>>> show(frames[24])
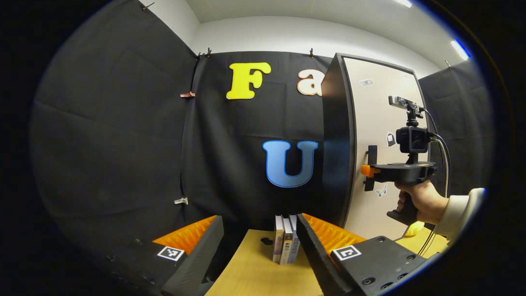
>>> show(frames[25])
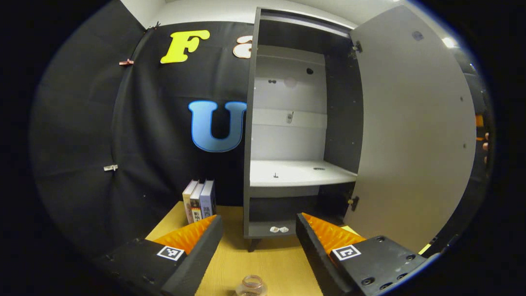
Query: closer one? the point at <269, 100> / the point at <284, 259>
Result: The point at <284, 259> is nearer the lens.
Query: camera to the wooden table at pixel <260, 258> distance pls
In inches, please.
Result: The wooden table at pixel <260, 258> sits about 16.4 inches away.
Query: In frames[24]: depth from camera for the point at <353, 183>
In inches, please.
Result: I'd say 15.6 inches.
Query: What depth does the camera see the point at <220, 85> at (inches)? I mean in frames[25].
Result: Approximately 29.8 inches.
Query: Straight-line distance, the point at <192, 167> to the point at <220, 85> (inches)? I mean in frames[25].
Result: It's about 20.6 inches.
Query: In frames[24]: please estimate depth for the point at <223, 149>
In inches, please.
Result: The point at <223, 149> sits about 35.1 inches away.
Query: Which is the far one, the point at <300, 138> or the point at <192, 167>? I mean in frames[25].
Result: The point at <192, 167> is further away.
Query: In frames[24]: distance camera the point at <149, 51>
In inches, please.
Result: I'd estimate 17.4 inches.
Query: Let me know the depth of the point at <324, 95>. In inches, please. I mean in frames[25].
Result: The depth is 25.6 inches.
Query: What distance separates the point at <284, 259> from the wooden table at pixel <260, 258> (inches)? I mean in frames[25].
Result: ~3.4 inches
